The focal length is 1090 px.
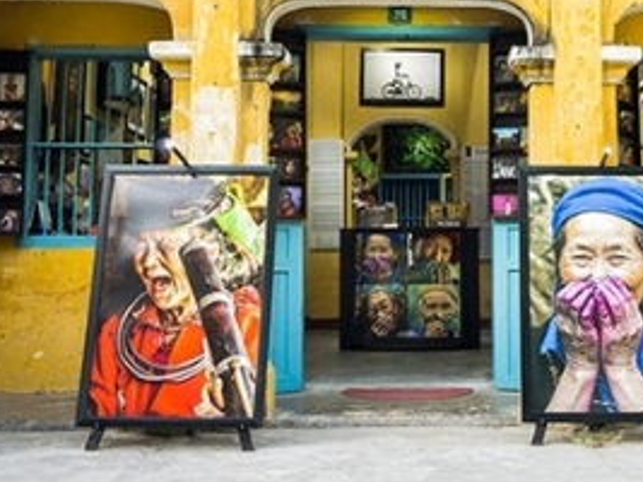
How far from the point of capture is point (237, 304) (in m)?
7.42

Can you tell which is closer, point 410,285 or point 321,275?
point 410,285

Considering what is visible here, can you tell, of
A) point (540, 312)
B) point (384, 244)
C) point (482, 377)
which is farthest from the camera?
point (384, 244)

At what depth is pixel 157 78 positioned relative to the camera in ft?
34.2

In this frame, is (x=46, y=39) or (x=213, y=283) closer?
(x=213, y=283)

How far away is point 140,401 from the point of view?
741 centimetres

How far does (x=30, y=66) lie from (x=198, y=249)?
350 cm

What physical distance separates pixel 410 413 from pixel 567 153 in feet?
7.53

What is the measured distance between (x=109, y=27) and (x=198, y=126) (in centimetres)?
222

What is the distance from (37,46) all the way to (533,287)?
207 inches

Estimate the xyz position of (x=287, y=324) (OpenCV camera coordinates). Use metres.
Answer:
(-0.26, 0.68, 9.33)

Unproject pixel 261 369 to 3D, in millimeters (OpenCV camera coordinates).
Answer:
(-372, 829, 7381)

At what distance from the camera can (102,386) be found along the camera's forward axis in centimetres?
747

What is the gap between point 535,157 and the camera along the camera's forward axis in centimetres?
833

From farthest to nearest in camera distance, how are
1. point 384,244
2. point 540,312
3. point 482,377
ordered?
point 384,244, point 482,377, point 540,312

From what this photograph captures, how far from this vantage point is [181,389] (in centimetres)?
739

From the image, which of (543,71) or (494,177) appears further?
(494,177)

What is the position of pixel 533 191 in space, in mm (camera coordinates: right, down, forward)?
(1461, -334, 7420)

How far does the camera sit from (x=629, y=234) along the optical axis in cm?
721

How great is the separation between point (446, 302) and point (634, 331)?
4.87m

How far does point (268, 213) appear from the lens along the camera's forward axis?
749cm

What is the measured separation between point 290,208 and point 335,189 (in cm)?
419

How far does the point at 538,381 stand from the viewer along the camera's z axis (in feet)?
23.7
